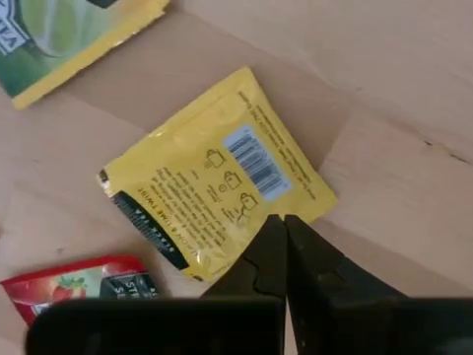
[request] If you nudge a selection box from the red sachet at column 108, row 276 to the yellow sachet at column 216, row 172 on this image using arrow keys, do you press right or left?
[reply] right
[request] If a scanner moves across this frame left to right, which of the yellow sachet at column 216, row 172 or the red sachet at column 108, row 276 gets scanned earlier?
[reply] the red sachet
